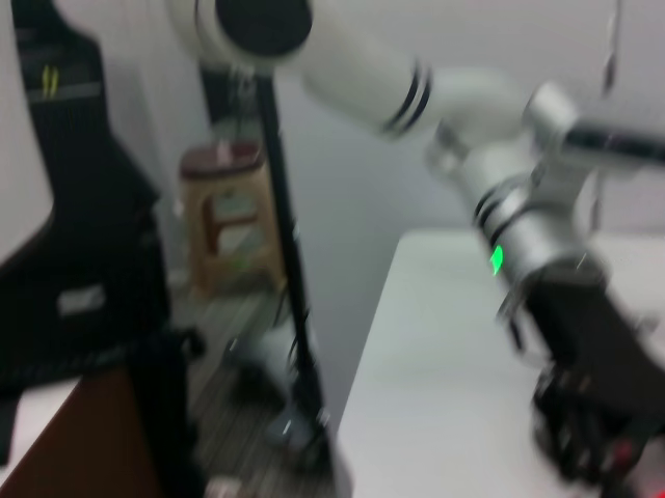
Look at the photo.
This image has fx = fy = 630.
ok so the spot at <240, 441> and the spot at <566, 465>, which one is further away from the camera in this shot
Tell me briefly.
The spot at <240, 441> is further.
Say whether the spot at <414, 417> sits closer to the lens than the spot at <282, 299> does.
Yes.
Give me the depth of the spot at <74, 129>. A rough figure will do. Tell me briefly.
Roughly 0.86 m.
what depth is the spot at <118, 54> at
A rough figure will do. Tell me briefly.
About 2.12 m.
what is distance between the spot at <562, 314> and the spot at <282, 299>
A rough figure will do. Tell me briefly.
approx 1.76 m
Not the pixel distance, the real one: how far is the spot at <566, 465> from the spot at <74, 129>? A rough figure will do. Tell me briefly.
Looks like 0.74 m.
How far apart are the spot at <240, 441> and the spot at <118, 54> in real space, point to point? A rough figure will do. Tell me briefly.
Just about 1.35 m.
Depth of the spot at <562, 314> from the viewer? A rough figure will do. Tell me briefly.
Looks like 0.43 m.
